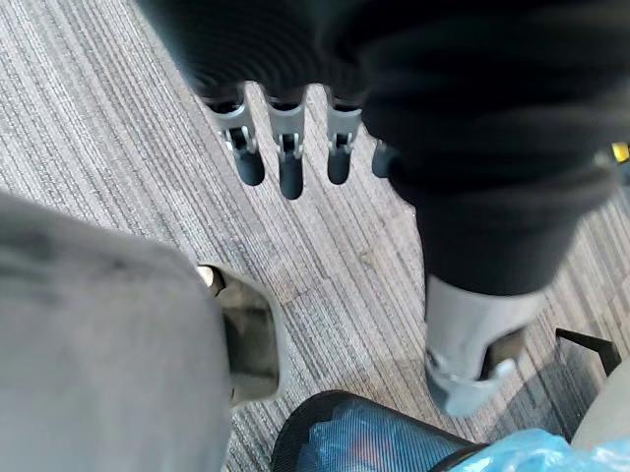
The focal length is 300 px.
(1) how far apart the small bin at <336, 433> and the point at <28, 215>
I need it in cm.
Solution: 33.5 centimetres
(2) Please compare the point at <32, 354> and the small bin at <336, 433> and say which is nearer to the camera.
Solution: the point at <32, 354>
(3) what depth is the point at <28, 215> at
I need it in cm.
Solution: 9.3 centimetres
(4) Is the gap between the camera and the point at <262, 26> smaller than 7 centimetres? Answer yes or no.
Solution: yes
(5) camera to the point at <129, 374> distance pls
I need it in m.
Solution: 0.087 metres
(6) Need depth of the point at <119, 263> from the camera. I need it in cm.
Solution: 10.0 centimetres
